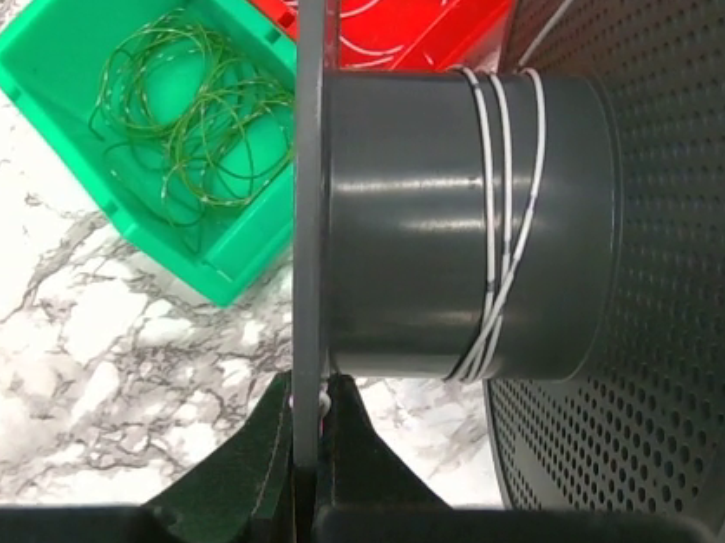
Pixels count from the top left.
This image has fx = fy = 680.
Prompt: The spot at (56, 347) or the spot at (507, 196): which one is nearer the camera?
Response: The spot at (507, 196).

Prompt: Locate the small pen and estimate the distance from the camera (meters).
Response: Not in frame.

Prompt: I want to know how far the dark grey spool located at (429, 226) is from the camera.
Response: About 0.144 metres.

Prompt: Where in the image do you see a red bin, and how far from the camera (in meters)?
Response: (481, 0), 0.345 metres

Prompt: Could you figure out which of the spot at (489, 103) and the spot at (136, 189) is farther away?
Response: The spot at (136, 189).

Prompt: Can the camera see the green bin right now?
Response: Yes.

